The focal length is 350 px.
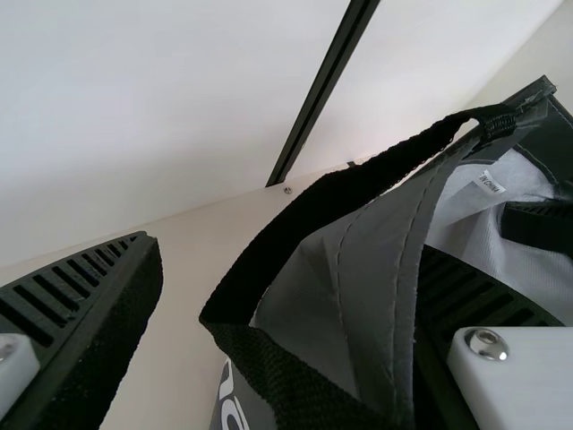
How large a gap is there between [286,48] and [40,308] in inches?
13.33

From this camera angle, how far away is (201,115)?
0.372 meters

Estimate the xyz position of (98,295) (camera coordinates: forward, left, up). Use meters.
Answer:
(0.085, 0.046, -0.021)

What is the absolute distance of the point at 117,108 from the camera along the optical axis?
31.0 cm

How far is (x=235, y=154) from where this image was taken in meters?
0.467

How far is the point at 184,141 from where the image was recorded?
39.4 centimetres

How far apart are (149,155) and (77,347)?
1.113 feet

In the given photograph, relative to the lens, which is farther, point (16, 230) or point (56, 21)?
point (16, 230)

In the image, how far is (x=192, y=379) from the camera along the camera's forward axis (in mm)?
397

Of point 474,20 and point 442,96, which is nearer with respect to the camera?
point 474,20

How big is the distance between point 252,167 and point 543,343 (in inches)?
18.63

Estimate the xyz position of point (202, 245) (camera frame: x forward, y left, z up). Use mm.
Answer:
(493, 118, -50)

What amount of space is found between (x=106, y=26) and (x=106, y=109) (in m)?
0.077

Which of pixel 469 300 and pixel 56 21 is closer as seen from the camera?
pixel 469 300

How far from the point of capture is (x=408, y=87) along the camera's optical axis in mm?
570

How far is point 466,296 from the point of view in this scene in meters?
0.084

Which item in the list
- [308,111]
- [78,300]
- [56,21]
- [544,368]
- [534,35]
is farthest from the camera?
[534,35]

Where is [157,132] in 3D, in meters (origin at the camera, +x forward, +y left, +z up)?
(0.358, 0.133, 0.080)

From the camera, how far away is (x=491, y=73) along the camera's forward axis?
0.710 metres

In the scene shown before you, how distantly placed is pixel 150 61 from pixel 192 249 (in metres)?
0.266

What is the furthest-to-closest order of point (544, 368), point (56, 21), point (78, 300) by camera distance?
point (56, 21) > point (78, 300) > point (544, 368)

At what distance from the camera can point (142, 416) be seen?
0.362 m

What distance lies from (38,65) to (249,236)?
336 millimetres
